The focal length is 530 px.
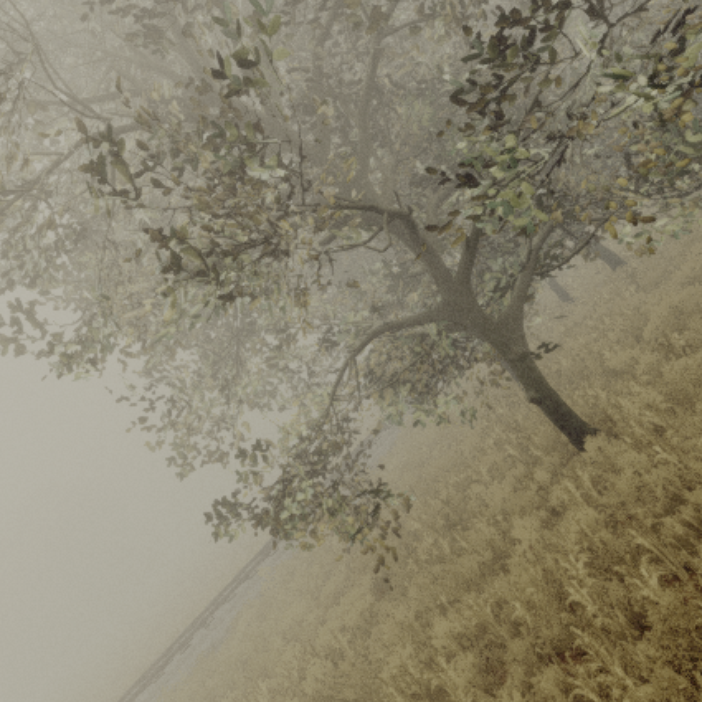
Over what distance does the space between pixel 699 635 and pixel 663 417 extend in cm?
377

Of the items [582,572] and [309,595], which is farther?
[309,595]

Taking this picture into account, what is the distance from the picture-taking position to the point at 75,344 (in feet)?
22.4

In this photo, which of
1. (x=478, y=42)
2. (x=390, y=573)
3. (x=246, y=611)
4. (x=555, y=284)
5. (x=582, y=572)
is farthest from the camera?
(x=555, y=284)

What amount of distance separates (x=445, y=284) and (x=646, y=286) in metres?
7.37

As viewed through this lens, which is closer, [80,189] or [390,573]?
[80,189]

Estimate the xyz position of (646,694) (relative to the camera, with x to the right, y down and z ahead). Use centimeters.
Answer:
(220, 259, 461)

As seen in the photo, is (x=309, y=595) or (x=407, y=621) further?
(x=309, y=595)

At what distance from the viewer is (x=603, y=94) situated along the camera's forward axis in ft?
17.0

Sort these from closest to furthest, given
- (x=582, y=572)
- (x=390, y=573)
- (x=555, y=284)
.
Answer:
1. (x=582, y=572)
2. (x=390, y=573)
3. (x=555, y=284)

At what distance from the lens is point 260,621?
16.3 m

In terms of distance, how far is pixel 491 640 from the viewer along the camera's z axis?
7.19 meters

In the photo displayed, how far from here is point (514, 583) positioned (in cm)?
761

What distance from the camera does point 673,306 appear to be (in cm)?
1123

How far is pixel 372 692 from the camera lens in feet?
26.9

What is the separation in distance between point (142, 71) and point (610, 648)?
1155cm

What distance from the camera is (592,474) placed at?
8442 millimetres

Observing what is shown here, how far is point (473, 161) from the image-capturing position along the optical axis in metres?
5.08

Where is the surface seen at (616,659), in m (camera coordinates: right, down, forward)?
(2.21, 2.60, 5.10)

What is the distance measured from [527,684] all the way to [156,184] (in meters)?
6.62

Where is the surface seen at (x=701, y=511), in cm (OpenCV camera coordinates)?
(364, 165, 632)
